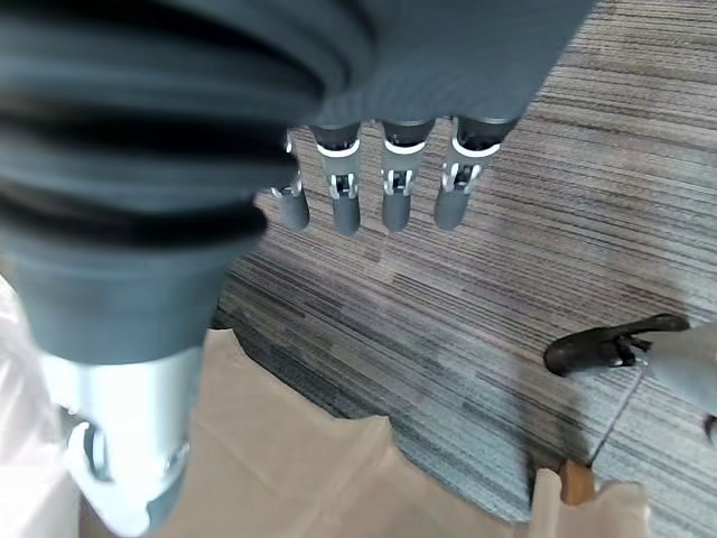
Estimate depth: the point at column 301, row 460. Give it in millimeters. About 380 mm.
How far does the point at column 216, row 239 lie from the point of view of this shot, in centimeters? Its depth is about 6.6 cm.
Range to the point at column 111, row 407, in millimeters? Roughly 74 mm from the viewpoint.
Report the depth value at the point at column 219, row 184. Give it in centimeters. Around 6.1 cm.
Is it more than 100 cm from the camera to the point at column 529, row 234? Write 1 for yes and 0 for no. 0
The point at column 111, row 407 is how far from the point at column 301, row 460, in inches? Just about 13.7 in.
